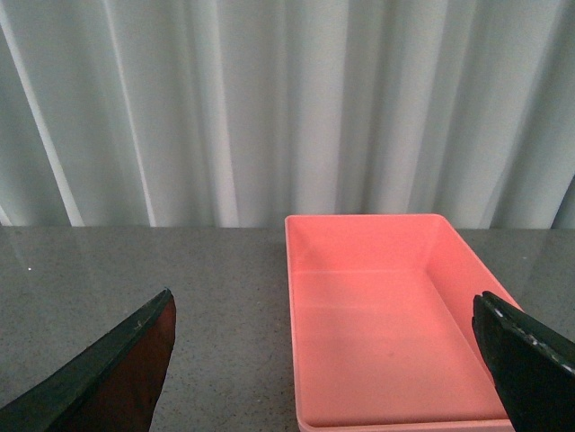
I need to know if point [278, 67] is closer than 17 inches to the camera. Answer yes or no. No.
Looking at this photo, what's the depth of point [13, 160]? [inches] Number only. 25.9
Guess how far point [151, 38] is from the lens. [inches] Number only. 21.7
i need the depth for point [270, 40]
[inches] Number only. 22.2
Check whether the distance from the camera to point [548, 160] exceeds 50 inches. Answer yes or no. No.
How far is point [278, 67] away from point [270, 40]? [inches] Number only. 1.7
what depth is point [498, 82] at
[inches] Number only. 22.4
